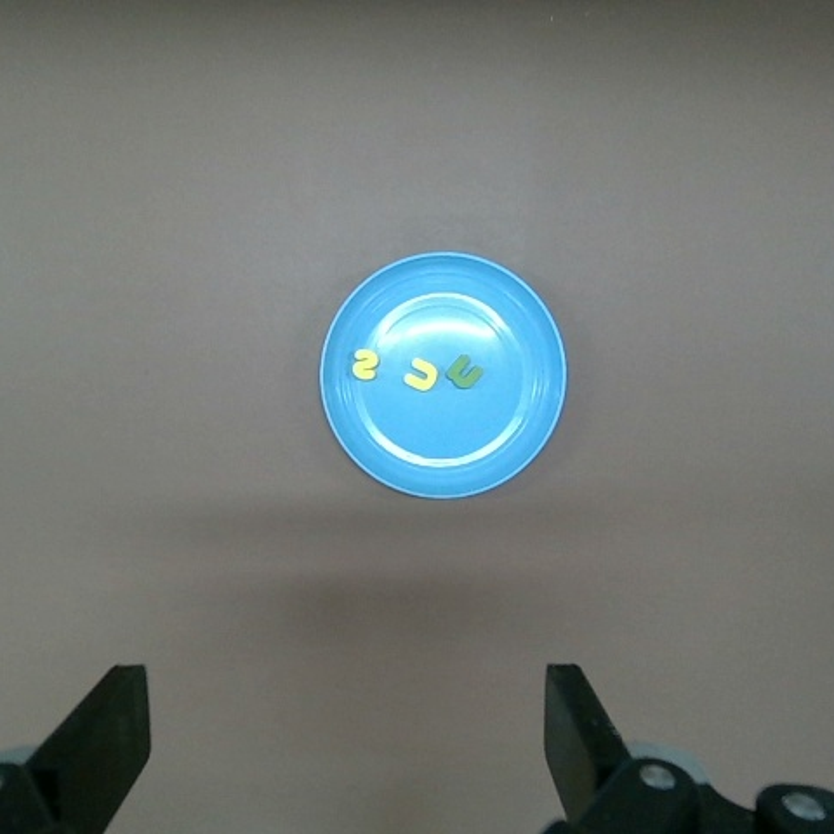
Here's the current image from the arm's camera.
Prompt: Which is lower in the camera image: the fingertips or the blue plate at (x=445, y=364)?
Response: The fingertips are lower in the camera image.

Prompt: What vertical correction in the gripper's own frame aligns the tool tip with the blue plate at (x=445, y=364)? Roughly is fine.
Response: The gripper should go 8 cm up.

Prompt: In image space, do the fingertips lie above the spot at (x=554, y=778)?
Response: Yes.

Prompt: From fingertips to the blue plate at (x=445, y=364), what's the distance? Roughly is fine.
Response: 41 cm away.

